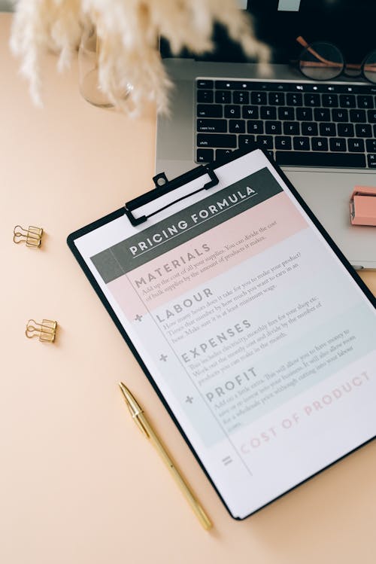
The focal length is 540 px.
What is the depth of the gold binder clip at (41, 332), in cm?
68.0
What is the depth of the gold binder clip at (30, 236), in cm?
71.4
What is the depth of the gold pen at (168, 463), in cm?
63.5
